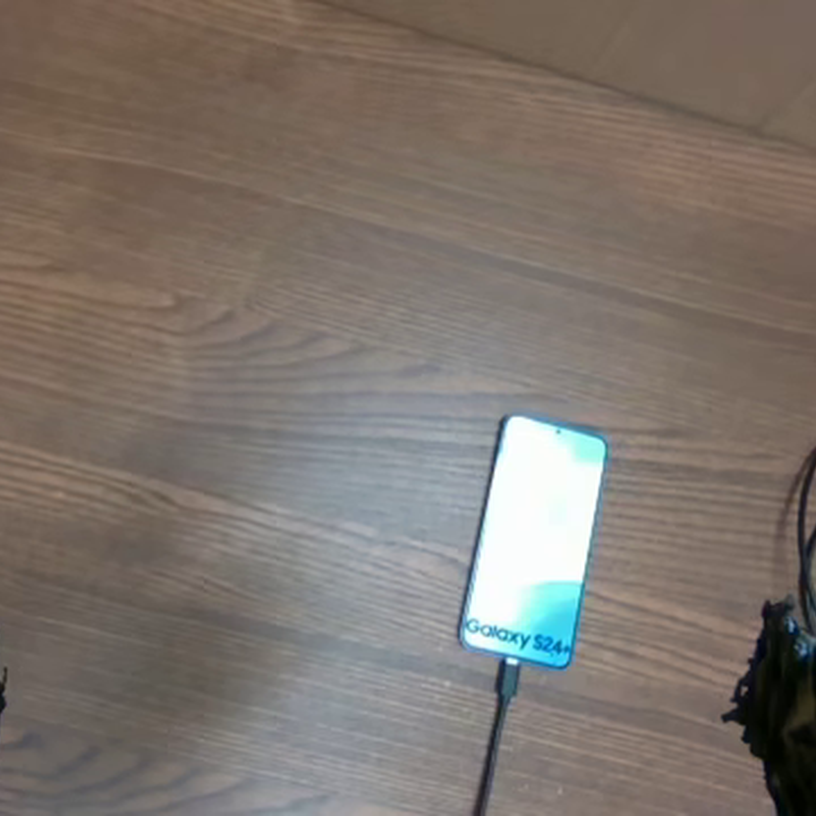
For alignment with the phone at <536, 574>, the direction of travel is right.
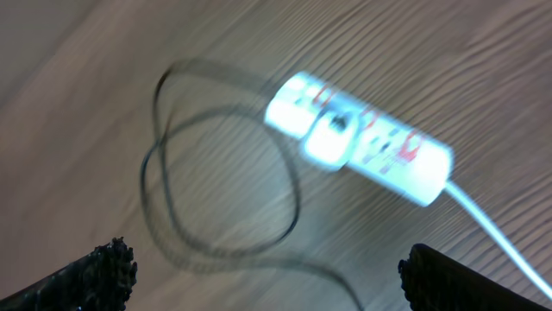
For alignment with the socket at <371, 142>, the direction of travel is right.
